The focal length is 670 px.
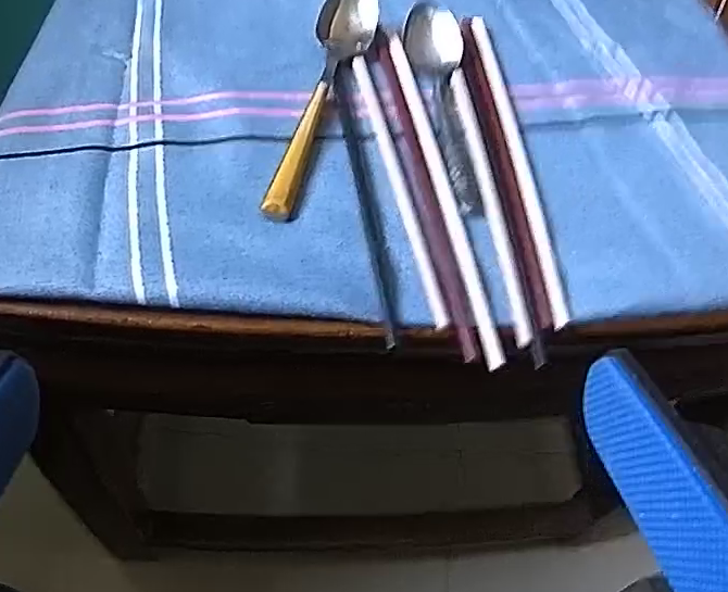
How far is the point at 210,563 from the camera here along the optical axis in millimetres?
654

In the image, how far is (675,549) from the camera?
81 millimetres

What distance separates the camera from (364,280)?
0.28 meters

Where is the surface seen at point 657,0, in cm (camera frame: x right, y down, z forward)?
(25.6, -23.7, 48.7)

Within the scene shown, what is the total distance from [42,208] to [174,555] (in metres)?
0.49

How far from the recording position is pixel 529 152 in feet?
1.15

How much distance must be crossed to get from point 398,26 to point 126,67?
0.18 meters

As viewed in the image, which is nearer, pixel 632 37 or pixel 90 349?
pixel 90 349

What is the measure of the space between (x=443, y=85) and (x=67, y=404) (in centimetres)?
27.3

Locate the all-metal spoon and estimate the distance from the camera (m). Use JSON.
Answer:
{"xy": [443, 84], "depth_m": 0.375}

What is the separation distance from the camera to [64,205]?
28.6 cm

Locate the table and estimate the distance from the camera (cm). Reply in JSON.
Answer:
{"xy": [199, 334], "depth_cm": 26.5}

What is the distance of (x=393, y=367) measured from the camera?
291 mm

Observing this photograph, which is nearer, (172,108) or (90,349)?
(90,349)

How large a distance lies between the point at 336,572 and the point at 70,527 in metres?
0.29

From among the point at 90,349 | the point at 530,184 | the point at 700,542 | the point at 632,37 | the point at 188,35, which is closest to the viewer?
the point at 700,542

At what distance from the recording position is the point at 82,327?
26.0cm

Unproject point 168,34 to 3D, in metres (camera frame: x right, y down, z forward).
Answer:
(-0.121, -0.160, 0.378)

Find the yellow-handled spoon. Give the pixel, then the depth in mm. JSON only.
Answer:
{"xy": [319, 113], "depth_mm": 340}

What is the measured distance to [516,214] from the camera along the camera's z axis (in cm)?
31.8
